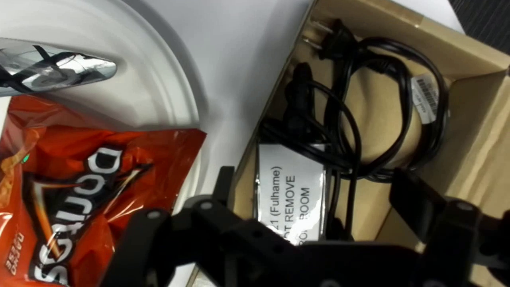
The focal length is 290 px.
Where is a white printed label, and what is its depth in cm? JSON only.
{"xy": [291, 187], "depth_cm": 18.3}
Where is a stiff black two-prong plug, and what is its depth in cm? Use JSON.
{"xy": [338, 42], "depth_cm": 19.4}
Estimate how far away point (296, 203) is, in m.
0.185
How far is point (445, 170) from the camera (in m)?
0.202
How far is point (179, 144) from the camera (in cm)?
18.0
